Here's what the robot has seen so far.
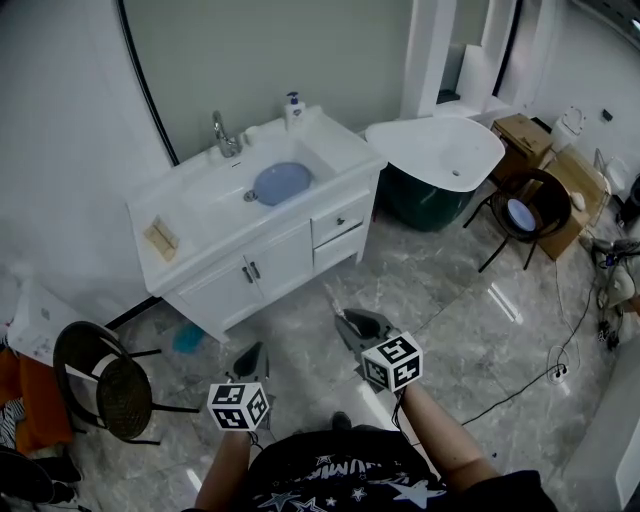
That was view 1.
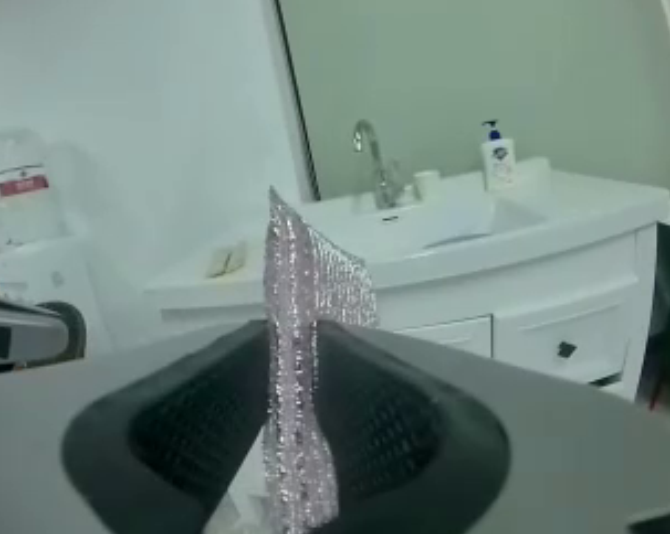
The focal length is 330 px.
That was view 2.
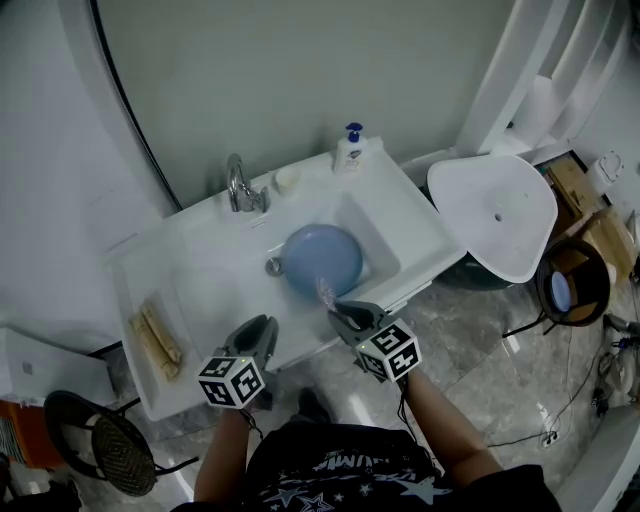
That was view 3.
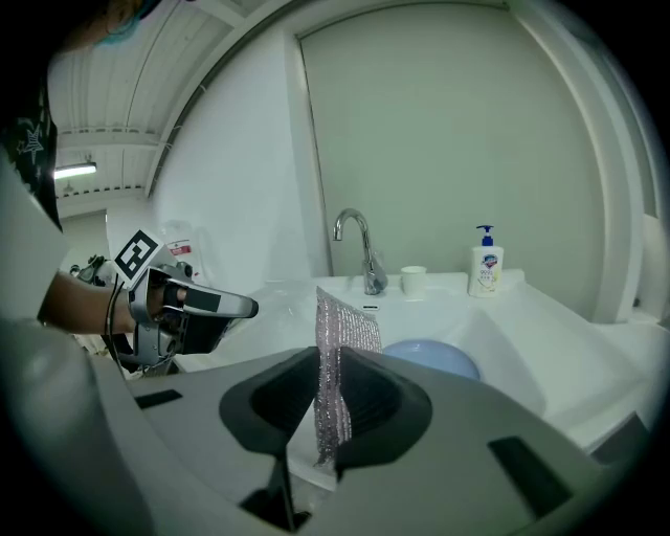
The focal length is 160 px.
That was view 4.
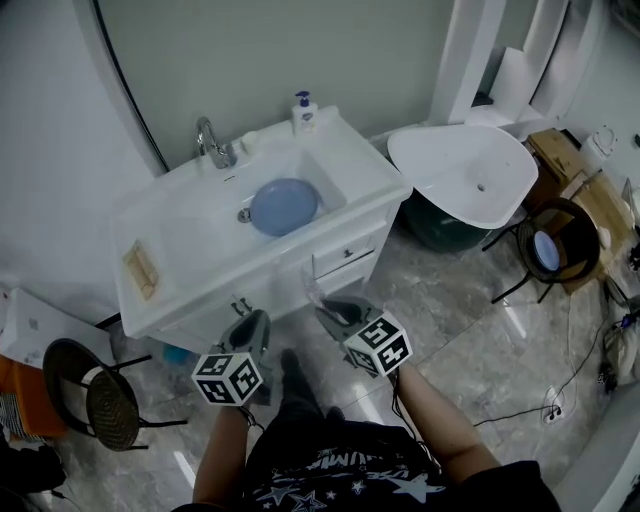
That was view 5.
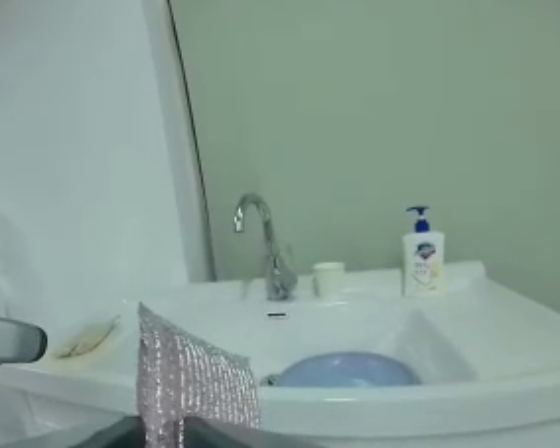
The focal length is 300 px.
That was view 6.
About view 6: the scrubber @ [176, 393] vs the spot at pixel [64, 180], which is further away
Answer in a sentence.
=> I think the spot at pixel [64, 180].
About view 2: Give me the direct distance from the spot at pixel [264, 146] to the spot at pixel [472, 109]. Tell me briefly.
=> Looks like 0.725 metres.
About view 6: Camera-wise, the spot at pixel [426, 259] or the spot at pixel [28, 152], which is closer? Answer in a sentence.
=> The spot at pixel [426, 259] is closest.
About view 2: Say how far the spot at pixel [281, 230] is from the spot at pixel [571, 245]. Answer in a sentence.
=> I get 0.589 metres.
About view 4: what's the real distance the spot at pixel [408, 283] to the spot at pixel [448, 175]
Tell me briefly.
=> Best guess: 0.470 metres.
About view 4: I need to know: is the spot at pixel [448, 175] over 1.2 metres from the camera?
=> no
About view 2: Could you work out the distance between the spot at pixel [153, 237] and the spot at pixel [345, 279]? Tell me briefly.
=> Straight line: 1.235 metres.
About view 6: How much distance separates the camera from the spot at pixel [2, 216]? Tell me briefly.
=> Roughly 0.924 metres from the viewpoint.
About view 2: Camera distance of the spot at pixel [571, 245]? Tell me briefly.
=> Somewhere near 0.528 metres.
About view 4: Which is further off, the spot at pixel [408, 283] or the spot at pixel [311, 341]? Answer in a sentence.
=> The spot at pixel [311, 341] sits farther back.
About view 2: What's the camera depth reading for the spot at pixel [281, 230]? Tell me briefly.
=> Roughly 0.119 metres from the viewpoint.
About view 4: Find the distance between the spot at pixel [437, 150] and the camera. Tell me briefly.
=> 0.464 metres, roughly.
